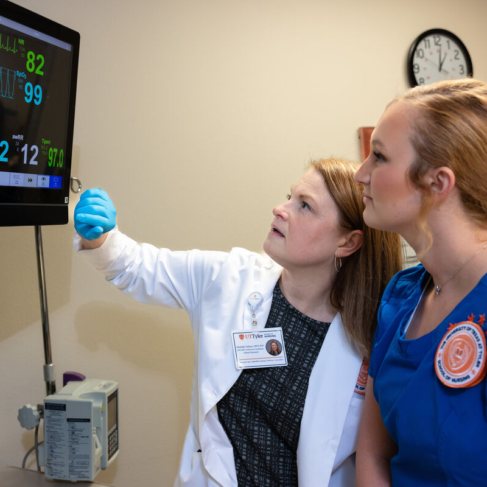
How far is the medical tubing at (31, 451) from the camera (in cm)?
159.1
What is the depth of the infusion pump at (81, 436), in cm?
142.7
